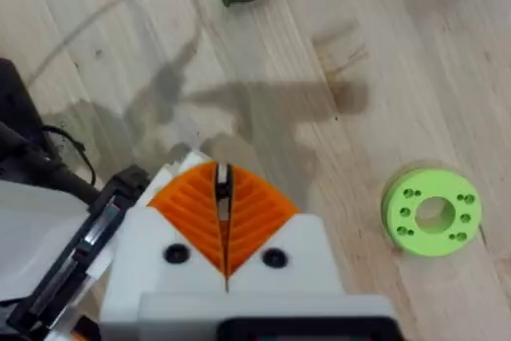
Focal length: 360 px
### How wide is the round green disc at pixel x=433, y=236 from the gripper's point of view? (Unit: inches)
about 3.6 inches

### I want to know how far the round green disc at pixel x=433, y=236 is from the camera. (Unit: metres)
about 0.358 metres

